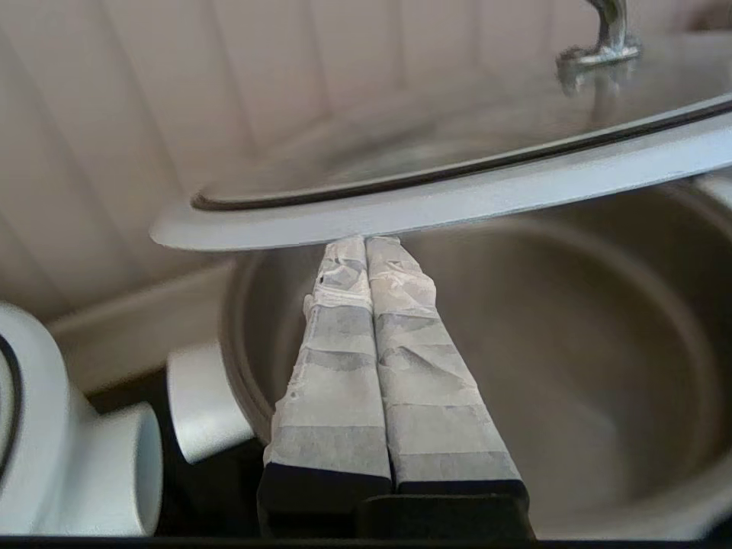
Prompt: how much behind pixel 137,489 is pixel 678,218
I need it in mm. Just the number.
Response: 86

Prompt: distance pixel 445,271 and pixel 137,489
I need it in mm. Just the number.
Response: 275

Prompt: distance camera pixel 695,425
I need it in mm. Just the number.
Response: 303

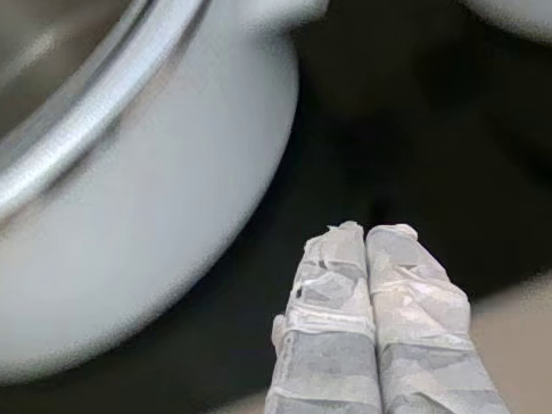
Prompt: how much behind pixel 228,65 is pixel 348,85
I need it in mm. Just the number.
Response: 61

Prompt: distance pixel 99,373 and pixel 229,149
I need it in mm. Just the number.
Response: 141

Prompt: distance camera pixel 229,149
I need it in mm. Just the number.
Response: 394

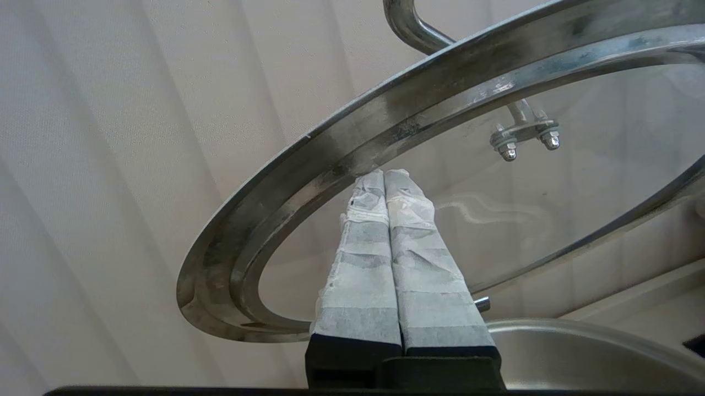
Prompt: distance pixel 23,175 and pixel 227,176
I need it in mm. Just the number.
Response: 171

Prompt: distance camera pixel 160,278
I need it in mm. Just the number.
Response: 361

